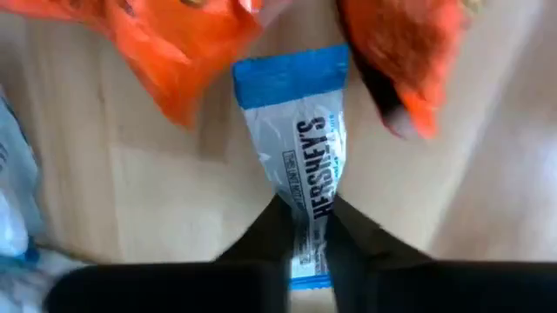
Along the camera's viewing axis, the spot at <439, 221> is 113 millimeters out.
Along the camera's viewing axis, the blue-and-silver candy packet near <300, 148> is 83 millimeters out.
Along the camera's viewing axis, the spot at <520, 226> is 114 millimeters out.
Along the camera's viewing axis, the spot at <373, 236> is 70 millimeters out.
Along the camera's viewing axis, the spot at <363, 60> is 78 millimeters out.
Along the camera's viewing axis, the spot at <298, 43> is 86 millimeters out.
